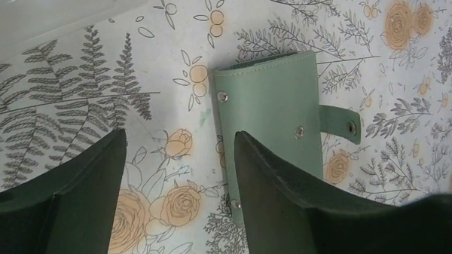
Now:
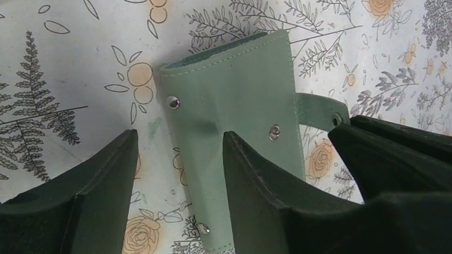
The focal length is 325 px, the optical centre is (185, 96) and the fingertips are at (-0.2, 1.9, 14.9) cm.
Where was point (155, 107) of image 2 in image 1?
[207, 100]
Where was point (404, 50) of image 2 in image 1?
[419, 82]
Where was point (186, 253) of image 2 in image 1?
[219, 226]
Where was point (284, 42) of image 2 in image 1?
[312, 61]
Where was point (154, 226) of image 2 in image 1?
[197, 197]
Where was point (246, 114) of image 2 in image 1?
[276, 115]
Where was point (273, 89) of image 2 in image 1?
[299, 98]
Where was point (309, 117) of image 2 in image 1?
[330, 126]
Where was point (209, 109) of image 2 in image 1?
[248, 107]
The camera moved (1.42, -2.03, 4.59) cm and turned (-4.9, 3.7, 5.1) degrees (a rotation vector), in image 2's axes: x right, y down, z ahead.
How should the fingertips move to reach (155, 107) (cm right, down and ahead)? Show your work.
Same point in image 1: (207, 100)
Lens distortion: small
Corrected for the turn = (207, 100) rotated by (4.9, -3.7, -5.1) degrees = (185, 71)
Disparity in y = 71 - 107 = -36 px
Pixels from centre = 71 - 96 = -25 px
Depth = (focal length * move down - pixels from centre * move ahead) / disparity = (325 * (-2.03) - (-25) * 4.59) / (-36) = (-659.75 - (-114.75)) / (-36) = -545 / (-36) = 15.1 cm
Right of the camera = (x - centre x) * depth / focal length = (155 - 185) * 15.1 / 325 = -1.4 cm
Down from the camera = (y - centre y) * depth / focal length = (107 - 96) * 15.1 / 325 = 0.5 cm
From the fingertips = (right, down, depth) - fingertips = (-1.4, 0.5, 15.1) - (-0.2, 1.9, 14.9) = (-1.2, -1.4, 0.2) cm
Is that point where the fingertips would close? maybe
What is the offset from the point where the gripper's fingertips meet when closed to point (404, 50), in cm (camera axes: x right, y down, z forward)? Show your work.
Same point in image 1: (419, 82)
Lens distortion: small
Corrected for the turn = (419, 82) rotated by (4.9, -3.7, -5.1) degrees = (387, 36)
Disparity in x = 387 - 404 = -17 px
Pixels from centre = 387 - 185 = 202 px
Depth = (focal length * move right - pixels from centre * move ahead) / disparity = (325 * 1.42 - 202 * 4.59) / (-17) = (461.5 - 927.18) / (-17) = -465.68 / (-17) = 27.4 cm
Right of the camera ≈ 18.7 cm
Down from the camera ≈ -3.9 cm
From the fingertips = (right, down, depth) - fingertips = (18.7, -3.9, 27.4) - (-0.2, 1.9, 14.9) = (18.9, -5.8, 12.5) cm
Is that point where the fingertips would close? no
